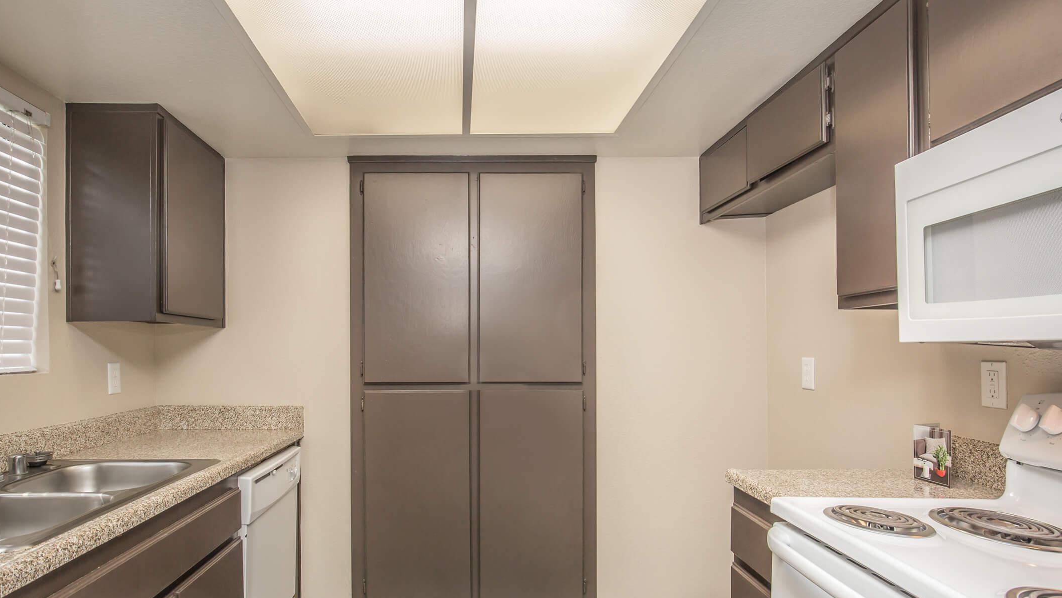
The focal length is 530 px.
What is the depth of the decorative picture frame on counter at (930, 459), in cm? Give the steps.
Endpoints: (933, 424), (933, 483)
Actual size ≈ 16.3 cm
Size in pixels = 483 - 424 = 59 px
Depth = focal length * actual size / size in pixels = 530 * 16.3 / 59 = 146.4 cm
